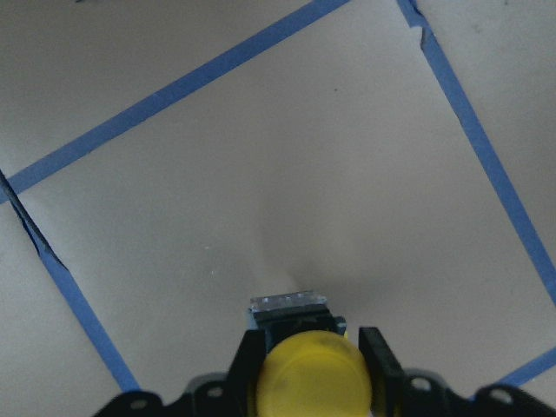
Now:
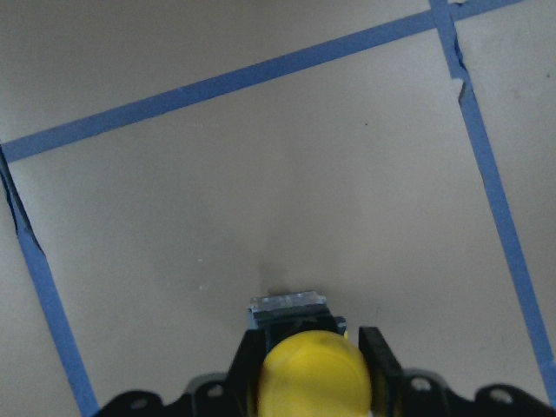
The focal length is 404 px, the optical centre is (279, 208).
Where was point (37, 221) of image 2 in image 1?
[54, 240]
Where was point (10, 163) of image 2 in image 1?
[19, 194]
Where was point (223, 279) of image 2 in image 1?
[231, 261]
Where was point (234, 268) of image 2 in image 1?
[238, 248]
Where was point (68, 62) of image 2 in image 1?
[49, 91]
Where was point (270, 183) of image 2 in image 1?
[256, 164]
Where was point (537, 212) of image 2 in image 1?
[518, 140]
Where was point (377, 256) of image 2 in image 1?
[370, 212]
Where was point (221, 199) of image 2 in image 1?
[213, 188]
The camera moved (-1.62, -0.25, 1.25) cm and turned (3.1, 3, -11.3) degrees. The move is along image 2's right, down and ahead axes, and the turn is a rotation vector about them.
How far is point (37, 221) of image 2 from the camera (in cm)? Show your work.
Match in image 1: (54, 240)
Lens distortion: small
Without the rotation = (54, 240) rotated by (-3.1, -3, 11.3) degrees = (21, 215)
Shift in x = 21 - 37 = -16 px
Pixels from centre = 21 - 279 = -258 px
Depth = (focal length * move right - pixels from centre * move ahead) / shift = (404 * (-1.62) - (-258) * 1.25) / (-16) = (-654.48 - (-322.5)) / (-16) = -331.98 / (-16) = 20.7 cm
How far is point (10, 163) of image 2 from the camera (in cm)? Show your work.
Match in image 1: (19, 194)
Lens distortion: small
Without the rotation = (19, 194) rotated by (-3.1, -3, 11.3) degrees = (-5, 161)
Shift in x = -5 - 10 = -15 px
Pixels from centre = -5 - 279 = -284 px
Depth = (focal length * move right - pixels from centre * move ahead) / shift = (404 * (-1.62) - (-284) * 1.25) / (-15) = (-654.48 - (-355)) / (-15) = -299.48 / (-15) = 20.0 cm
